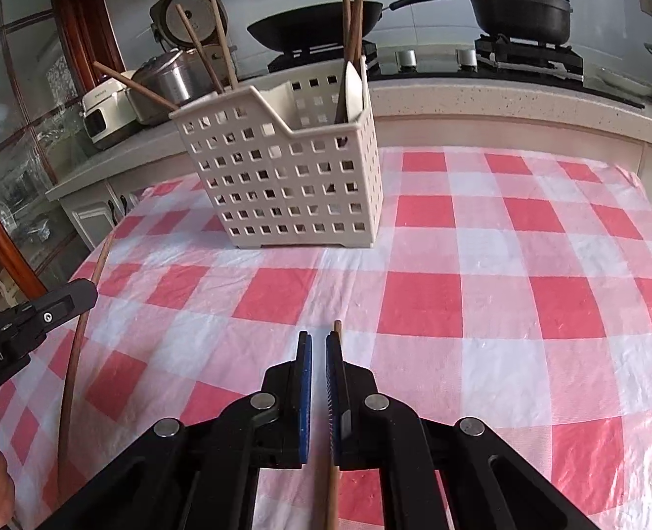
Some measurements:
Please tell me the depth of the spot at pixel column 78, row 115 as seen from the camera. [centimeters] I'd estimate 97.3 centimeters.
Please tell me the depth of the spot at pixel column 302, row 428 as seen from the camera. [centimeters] I'd estimate 7.2 centimeters.
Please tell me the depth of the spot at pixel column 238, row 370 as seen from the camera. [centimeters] I'd estimate 19.0 centimeters.
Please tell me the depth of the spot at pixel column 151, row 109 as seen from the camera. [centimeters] I'd estimate 63.8 centimeters.
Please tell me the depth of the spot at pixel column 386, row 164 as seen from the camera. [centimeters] I'd estimate 37.1 centimeters.
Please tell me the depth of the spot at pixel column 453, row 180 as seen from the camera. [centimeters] I'd estimate 31.3 centimeters.
